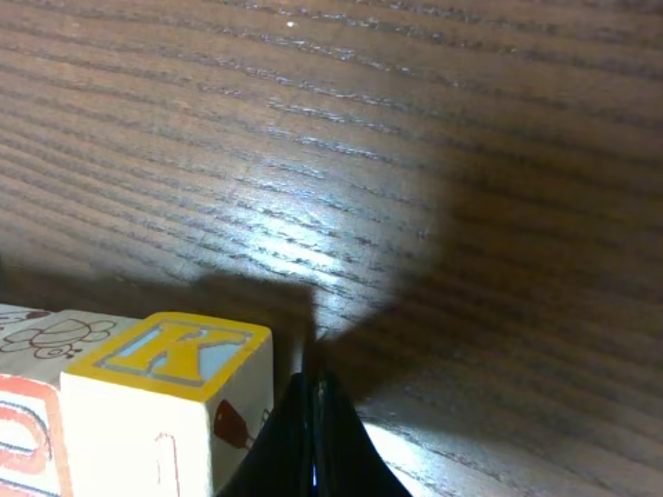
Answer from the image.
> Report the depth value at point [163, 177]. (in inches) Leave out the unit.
3.8
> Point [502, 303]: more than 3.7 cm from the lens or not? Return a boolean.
true
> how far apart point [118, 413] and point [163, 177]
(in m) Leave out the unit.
0.049
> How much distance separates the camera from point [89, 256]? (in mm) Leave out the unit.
108
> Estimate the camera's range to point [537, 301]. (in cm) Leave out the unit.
8.2
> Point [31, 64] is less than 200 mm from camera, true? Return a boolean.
true
